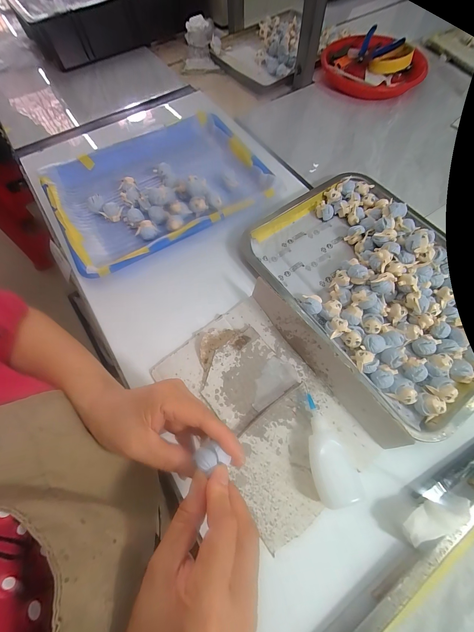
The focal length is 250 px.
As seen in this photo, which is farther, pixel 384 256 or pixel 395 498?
pixel 384 256

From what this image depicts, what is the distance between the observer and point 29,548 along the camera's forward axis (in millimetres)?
160

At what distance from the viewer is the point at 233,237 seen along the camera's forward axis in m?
0.386

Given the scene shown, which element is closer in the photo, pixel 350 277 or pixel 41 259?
pixel 350 277

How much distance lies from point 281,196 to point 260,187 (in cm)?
3.6

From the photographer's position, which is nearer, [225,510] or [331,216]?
[225,510]

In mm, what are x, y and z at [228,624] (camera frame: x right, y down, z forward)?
(-4, 163, 132)

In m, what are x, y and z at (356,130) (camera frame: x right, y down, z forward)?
(0.236, -0.366, 0.494)

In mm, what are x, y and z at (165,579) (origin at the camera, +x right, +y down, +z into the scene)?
(-43, 161, 153)

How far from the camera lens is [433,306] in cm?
32.3

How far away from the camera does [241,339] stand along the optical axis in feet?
1.062

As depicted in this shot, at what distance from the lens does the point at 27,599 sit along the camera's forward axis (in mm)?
148

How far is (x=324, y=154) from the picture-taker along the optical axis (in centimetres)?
46.9

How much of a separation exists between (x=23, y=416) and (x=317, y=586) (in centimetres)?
30.6

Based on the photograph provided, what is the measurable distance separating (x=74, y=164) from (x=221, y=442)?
499 mm

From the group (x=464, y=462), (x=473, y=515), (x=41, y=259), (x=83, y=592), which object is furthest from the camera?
(x=41, y=259)

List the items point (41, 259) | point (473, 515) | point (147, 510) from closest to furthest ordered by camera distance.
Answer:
point (147, 510)
point (473, 515)
point (41, 259)

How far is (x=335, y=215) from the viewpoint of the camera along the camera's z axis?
0.408 metres

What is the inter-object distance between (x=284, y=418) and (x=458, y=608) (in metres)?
0.211

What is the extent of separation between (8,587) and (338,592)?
26.5cm

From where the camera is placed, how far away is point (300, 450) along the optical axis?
0.277 m

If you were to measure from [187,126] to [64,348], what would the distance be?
1.411 feet

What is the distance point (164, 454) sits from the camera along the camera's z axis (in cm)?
20.2
